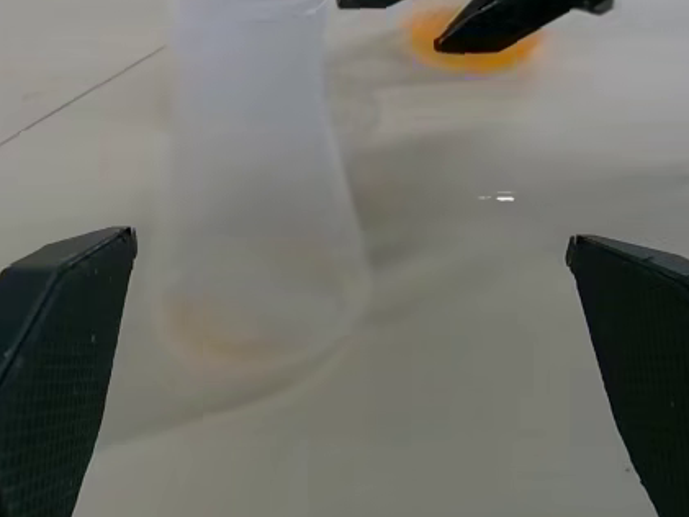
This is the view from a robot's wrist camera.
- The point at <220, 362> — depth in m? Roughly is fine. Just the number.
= 0.22
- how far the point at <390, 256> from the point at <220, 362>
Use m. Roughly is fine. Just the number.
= 0.09
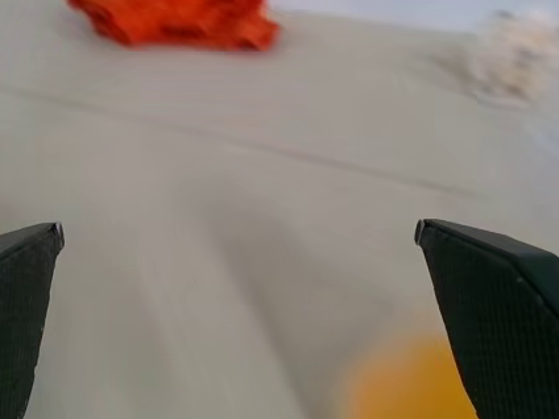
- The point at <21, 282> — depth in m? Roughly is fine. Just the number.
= 0.08
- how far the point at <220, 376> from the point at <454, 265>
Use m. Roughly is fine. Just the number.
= 0.17
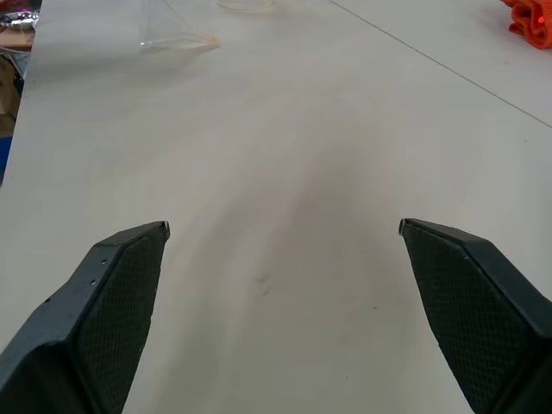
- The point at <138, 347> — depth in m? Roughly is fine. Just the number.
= 0.08
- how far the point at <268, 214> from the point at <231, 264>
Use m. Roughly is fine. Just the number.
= 0.04
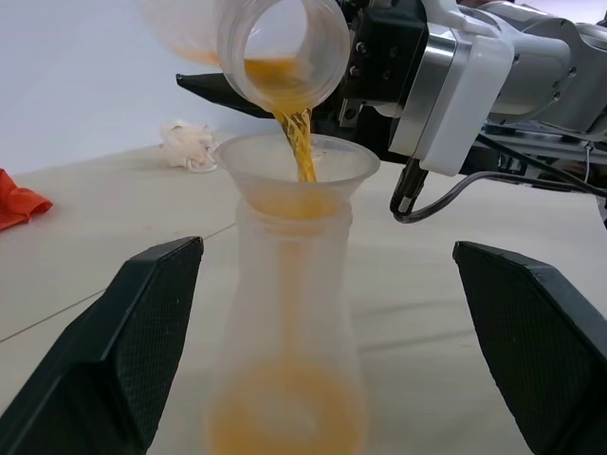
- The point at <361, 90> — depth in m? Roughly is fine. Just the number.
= 0.14
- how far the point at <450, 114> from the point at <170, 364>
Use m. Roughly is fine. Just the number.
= 0.13
